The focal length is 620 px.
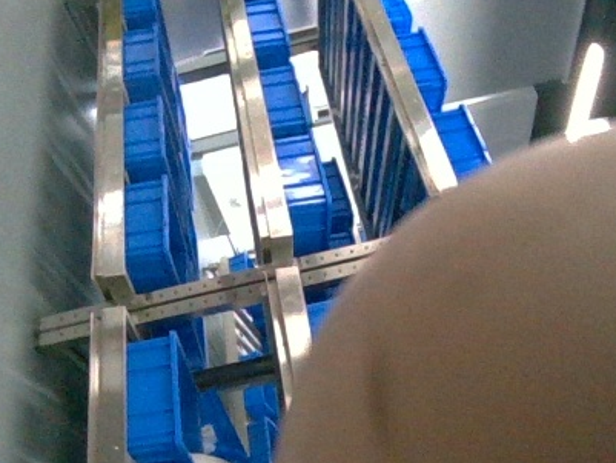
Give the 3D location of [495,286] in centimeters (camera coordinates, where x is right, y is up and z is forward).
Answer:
(2.0, -0.6, 6.5)

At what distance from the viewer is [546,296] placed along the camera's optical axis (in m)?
0.062

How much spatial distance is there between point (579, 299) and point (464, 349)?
0.040ft

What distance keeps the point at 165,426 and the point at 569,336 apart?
5.709 feet

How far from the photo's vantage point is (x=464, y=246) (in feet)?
0.230

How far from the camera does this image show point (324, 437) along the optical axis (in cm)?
7.4

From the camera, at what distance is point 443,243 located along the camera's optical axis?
7.2cm

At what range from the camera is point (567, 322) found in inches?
2.34

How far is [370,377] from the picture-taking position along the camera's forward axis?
70mm

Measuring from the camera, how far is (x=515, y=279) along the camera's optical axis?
0.064 m

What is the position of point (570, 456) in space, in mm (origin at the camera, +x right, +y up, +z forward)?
(24, -20, 55)

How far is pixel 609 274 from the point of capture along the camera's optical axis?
2.38 inches

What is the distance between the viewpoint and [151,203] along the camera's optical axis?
218.4 cm

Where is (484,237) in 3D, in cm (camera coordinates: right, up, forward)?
(2.0, -0.1, 6.9)
